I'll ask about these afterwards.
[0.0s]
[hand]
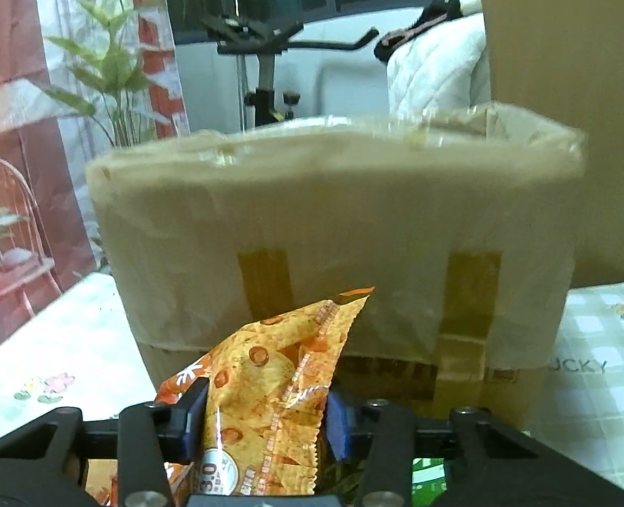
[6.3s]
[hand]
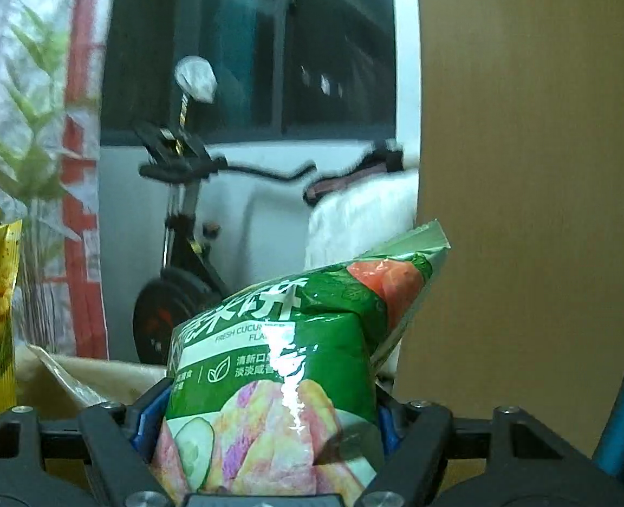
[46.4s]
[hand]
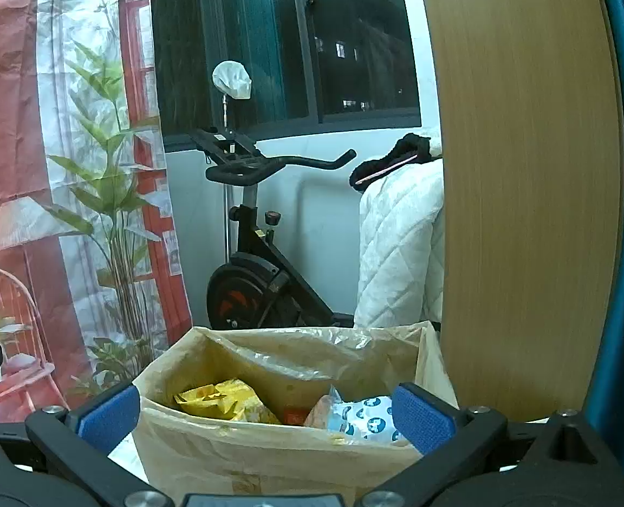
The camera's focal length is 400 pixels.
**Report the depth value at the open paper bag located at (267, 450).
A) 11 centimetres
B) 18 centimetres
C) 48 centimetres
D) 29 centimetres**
D)

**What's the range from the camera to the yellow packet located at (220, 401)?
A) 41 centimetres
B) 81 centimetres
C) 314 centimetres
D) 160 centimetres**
A)

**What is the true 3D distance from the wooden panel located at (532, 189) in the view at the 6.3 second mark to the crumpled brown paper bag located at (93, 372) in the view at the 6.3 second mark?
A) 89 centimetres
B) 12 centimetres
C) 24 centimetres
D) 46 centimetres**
D)

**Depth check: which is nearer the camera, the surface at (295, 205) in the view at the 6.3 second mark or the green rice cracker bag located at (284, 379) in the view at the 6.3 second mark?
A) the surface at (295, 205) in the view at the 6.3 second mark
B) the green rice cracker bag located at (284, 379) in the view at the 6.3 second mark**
B)

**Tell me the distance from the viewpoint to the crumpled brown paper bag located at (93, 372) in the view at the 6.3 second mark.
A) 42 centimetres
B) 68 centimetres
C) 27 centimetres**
C)

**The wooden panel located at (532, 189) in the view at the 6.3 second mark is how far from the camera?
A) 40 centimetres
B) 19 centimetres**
A)

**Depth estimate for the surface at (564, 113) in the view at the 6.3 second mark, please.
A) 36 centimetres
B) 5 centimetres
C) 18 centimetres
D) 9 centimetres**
A)

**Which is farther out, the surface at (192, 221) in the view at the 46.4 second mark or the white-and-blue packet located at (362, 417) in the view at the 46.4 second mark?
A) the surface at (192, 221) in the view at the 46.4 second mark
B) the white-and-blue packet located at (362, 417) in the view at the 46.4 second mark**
A)

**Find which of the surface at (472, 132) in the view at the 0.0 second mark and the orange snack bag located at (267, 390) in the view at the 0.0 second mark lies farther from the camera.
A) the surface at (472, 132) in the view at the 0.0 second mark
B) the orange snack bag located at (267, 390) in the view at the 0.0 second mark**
A)

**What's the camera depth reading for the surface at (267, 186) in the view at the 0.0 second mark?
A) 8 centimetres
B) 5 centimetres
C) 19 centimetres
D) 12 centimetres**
C)

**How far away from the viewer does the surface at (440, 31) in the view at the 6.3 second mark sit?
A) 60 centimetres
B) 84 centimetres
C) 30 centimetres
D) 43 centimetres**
D)

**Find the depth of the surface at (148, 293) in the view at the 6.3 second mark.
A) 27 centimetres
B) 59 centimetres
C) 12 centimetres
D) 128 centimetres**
D)

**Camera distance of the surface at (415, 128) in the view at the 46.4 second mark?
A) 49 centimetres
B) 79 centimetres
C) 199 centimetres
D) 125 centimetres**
D)

